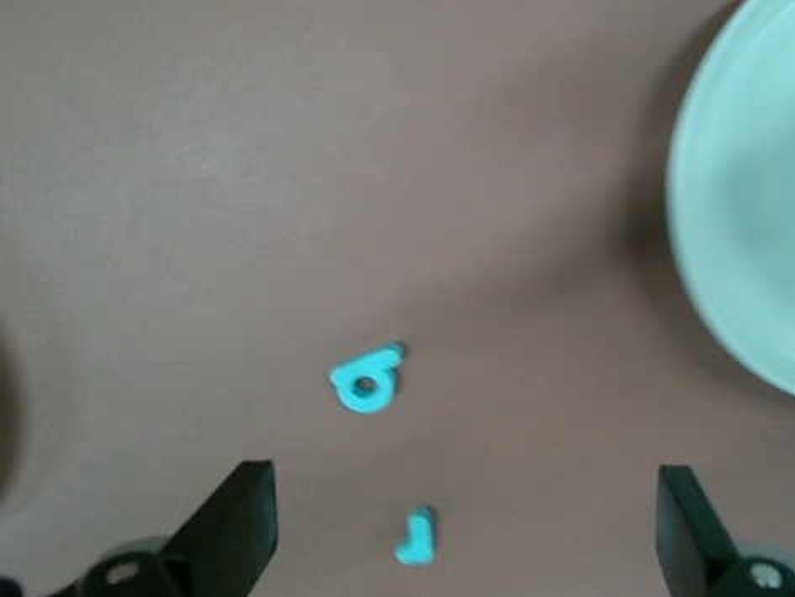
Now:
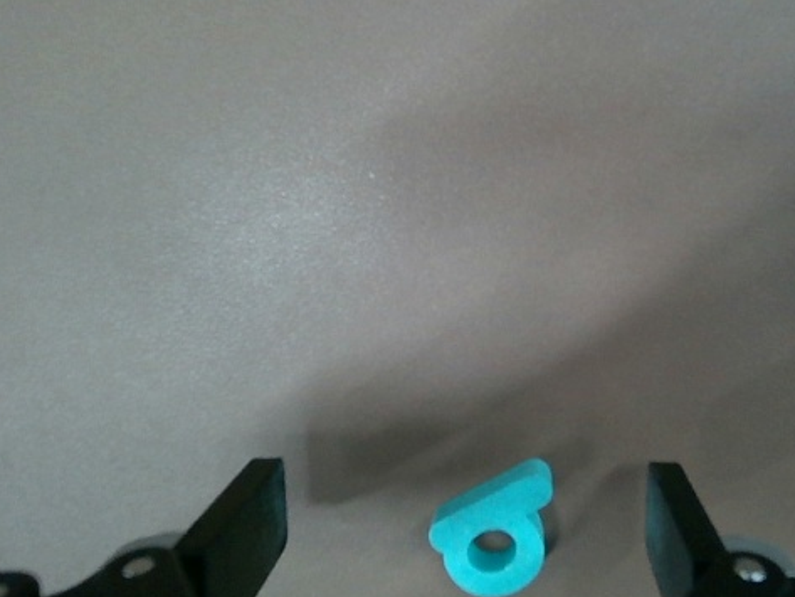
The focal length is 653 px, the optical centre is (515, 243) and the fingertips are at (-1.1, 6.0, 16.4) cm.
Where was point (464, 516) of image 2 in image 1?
[350, 368]
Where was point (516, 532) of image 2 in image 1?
[378, 378]
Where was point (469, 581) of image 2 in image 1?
[351, 402]
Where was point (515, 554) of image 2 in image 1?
[377, 390]
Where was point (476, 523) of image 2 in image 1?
[356, 373]
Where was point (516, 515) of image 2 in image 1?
[378, 370]
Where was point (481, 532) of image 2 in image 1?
[359, 377]
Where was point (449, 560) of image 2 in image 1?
[340, 391]
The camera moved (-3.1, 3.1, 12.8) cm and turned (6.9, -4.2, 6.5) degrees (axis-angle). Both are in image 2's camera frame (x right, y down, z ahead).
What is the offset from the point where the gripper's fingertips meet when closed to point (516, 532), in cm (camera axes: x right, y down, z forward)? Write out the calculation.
In image 1: (378, 378)
Lens distortion: small
With the camera's turn undone = (378, 378) rotated by (-6.9, 4.2, -6.5) degrees = (444, 473)
Parallax in x = 444 - 516 = -72 px
Pixels from centre = 444 - 515 = -71 px
Depth = (focal length * move right - pixels from centre * move ahead) / parallax = (653 * (-3.1) - (-71) * 12.8) / (-72) = (-2024.3 - (-908.8)) / (-72) = -1115.5 / (-72) = 15.5 cm
Right of the camera = (x - centre x) * depth / focal length = (516 - 515) * 15.5 / 653 = 0.0 cm
Down from the camera = (y - centre y) * depth / focal length = (532 - 243) * 15.5 / 653 = 6.9 cm
Offset = (right, down, depth) - fingertips = (0.0, 6.9, 15.5) - (-1.1, 6.0, 16.4) = (1.1, 0.9, -0.9) cm
Would closing now pinch that exact spot? yes
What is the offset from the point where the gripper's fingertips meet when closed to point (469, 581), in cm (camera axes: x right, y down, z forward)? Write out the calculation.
In image 1: (351, 402)
Lens distortion: small
With the camera's turn undone = (351, 402) rotated by (-6.9, 4.2, -6.5) degrees = (420, 501)
Parallax in y = 501 - 581 = -80 px
Pixels from centre = 501 - 243 = 258 px
Depth = (focal length * move down - pixels from centre * move ahead) / parallax = (653 * 3.1 - 258 * 12.8) / (-80) = (2024.3 - 3302.4) / (-80) = -1278.1 / (-80) = 16.0 cm
Right of the camera = (x - centre x) * depth / focal length = (469 - 515) * 16.0 / 653 = -1.1 cm
Down from the camera = (y - centre y) * depth / focal length = (581 - 243) * 16.0 / 653 = 8.3 cm
Offset = (right, down, depth) - fingertips = (-1.1, 8.3, 16.0) - (-1.1, 6.0, 16.4) = (0.0, 2.3, -0.4) cm
Would closing now pinch that exact spot? no
